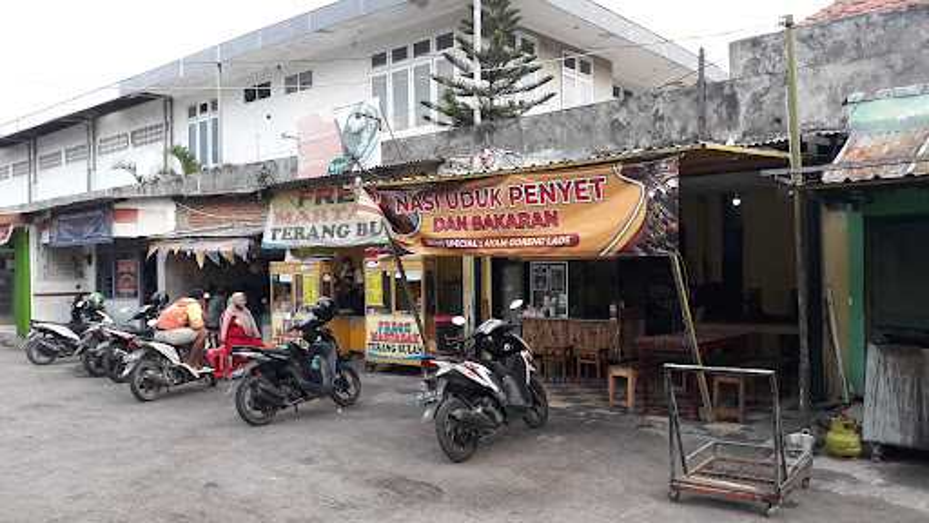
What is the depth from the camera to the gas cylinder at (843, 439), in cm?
625.8
